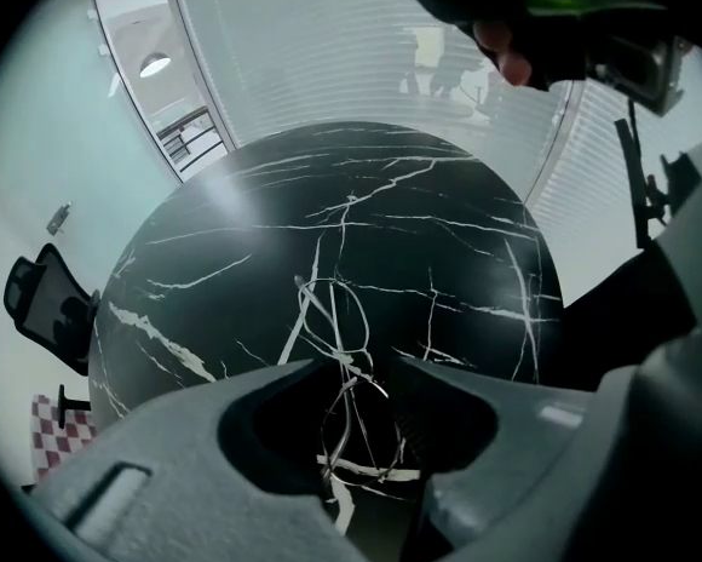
Is the point at (392, 269) nearer the camera than the point at (373, 219), or is it the reverse?

point at (392, 269)

The point at (205, 234) vs the point at (522, 214), which is nearer the lens?

point at (522, 214)

The point at (395, 162) — depth, in mm? Number only.

234

From this vantage point, how far off is the point at (362, 187), in mm? Number only.

210

is the point at (245, 214) closer than 500 mm to the camera

yes

What is the true 3D distance from the point at (395, 162) to the point at (205, 234), in mm? Number only.

294

